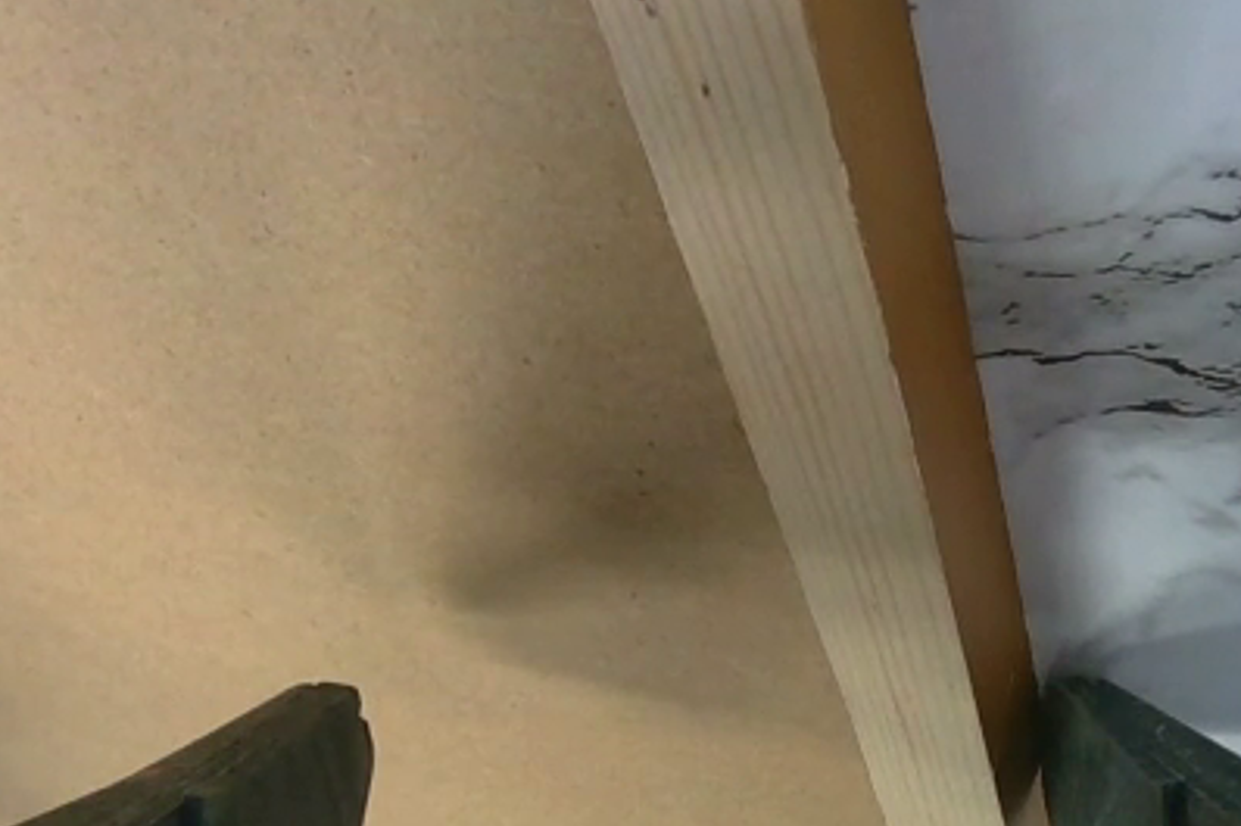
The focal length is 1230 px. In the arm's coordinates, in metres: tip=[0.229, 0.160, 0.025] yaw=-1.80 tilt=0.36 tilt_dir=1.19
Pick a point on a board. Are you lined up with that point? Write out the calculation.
Board: at (154, 197)
Going straight down, the gripper lands at: (727, 657)
Offset right in the picture ≈ -0.064 m
Offset up in the picture ≈ 0.053 m
Picture right, in the arm's axes = (cos(yaw), sin(yaw)) = (cos(-1.80), sin(-1.80)) = (-0.227, -0.974)
Picture up, in the arm's axes = (-sin(yaw), cos(yaw)) = (0.974, -0.227)
Move = offset right · picture right + offset up · picture up = -0.064 · (-0.227, -0.974) + 0.053 · (0.974, -0.227) = (0.066, 0.050) m
New position = tip + move = (0.229, 0.160) + (0.066, 0.050) = (0.295, 0.210) m
Length of the move = √(0.066² + 0.050²) = 0.083 m
Lined up (within 0.02 m)? 0.083 ≥ 0.02, so no
